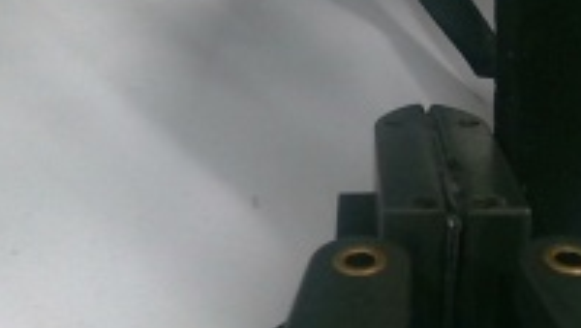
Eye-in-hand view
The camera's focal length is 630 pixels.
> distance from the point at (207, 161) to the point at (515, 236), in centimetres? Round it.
They're about 7 centimetres apart.
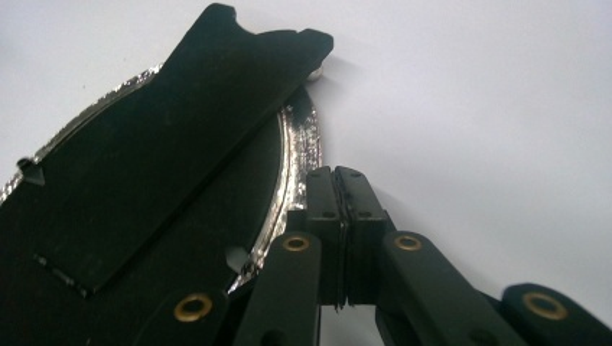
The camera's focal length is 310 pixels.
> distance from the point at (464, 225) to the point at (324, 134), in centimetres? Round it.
They're about 6 centimetres apart.
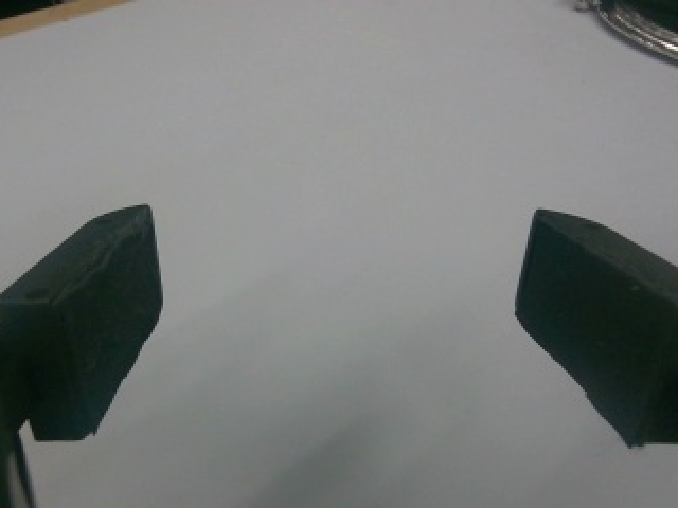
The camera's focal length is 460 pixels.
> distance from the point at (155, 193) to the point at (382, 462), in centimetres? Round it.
They're about 18 centimetres apart.
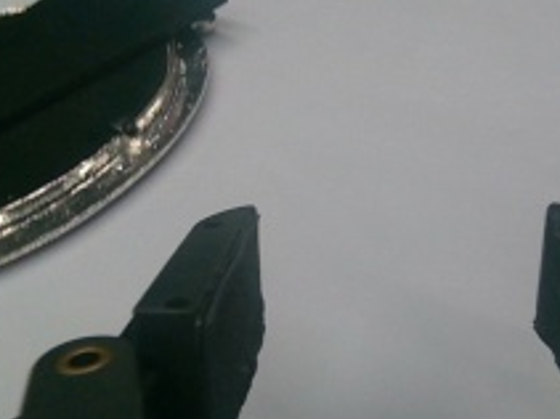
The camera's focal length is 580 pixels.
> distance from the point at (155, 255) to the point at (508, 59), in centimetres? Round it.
They're about 19 centimetres apart.
